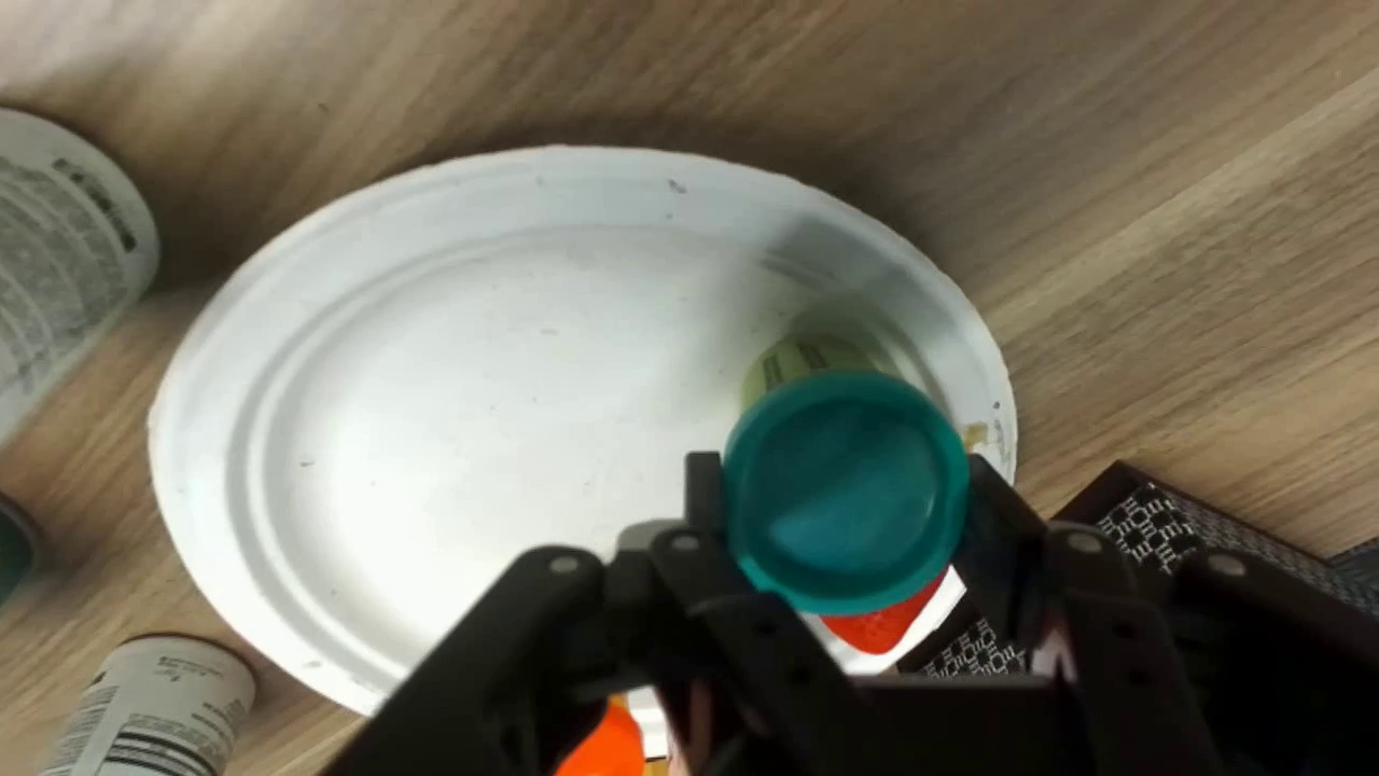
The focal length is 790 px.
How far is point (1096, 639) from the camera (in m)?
0.094
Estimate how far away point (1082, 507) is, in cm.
23.4
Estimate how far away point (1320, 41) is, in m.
0.164
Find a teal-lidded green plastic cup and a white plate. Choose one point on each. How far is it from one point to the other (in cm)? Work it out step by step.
Teal-lidded green plastic cup: pixel (845, 459), depth ≈ 15.4 cm
White plate: pixel (457, 370), depth ≈ 18.7 cm
Gap in the image plane ≈ 8.7 cm
Depth gap = 18.7 - 15.4 = 3.3 cm
Straight-line distance = √(gap in the image plane² + depth gap²) = √(8.7² + 3.3²) = 9.3 cm
